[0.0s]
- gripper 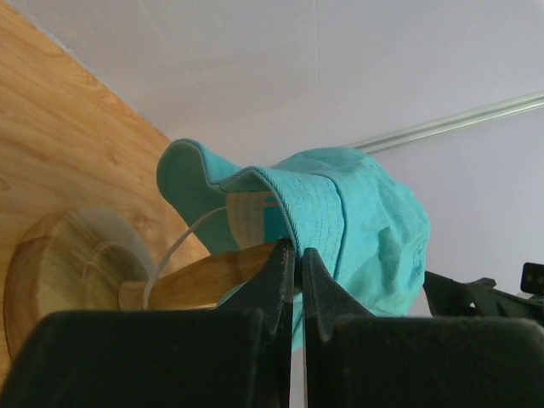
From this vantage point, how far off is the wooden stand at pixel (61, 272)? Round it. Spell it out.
Twenty-three centimetres
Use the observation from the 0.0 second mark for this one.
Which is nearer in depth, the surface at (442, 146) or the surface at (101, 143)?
The surface at (101, 143)
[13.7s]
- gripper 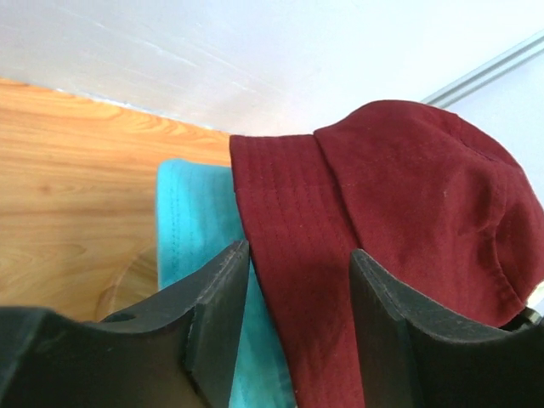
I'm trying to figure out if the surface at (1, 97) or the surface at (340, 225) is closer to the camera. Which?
The surface at (340, 225)
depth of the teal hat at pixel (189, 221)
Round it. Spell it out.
Sixteen centimetres
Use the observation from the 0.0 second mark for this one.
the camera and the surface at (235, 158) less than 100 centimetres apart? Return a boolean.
True
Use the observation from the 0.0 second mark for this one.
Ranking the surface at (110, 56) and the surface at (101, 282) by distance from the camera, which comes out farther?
The surface at (110, 56)
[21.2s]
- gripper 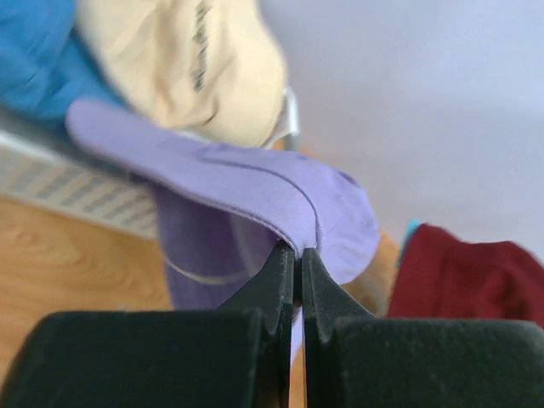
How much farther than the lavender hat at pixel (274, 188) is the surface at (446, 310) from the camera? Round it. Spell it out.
Twenty-one centimetres
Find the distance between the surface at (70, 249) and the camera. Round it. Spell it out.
Twenty-eight centimetres
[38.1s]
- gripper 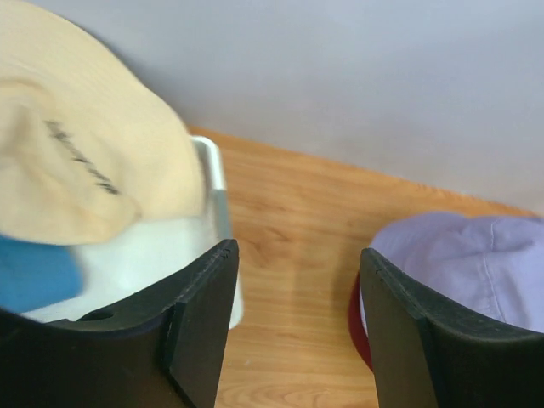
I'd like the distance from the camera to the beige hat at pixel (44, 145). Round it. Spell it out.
Thirty-five centimetres
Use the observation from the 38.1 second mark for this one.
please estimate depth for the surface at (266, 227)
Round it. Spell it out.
Forty-nine centimetres
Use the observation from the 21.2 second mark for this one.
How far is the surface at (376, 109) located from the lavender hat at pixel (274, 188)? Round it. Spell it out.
Forty-one centimetres
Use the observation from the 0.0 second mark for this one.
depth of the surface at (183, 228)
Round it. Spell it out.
Fifty-two centimetres
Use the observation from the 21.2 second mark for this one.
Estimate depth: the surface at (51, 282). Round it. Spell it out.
Twenty-six centimetres
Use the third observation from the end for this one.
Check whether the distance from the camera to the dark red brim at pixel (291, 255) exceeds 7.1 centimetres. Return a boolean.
True
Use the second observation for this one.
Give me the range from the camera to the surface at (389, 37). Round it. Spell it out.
Forty-five centimetres
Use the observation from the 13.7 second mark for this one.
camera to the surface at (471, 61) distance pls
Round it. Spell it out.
Sixty-two centimetres
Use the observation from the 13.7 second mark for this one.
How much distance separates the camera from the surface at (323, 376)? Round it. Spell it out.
Thirteen centimetres
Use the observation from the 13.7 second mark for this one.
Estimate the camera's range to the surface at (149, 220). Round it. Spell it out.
Thirty-five centimetres
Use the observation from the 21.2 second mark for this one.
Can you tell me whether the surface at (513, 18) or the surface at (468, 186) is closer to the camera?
The surface at (513, 18)
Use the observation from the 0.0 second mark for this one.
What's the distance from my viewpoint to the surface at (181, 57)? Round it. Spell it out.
Thirty-nine centimetres
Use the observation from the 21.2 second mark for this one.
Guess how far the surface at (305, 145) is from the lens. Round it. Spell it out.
Fifty-nine centimetres
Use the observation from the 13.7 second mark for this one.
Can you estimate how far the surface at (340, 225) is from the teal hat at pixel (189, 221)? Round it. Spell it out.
Six centimetres
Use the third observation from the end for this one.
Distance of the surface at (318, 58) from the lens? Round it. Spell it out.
Forty-four centimetres
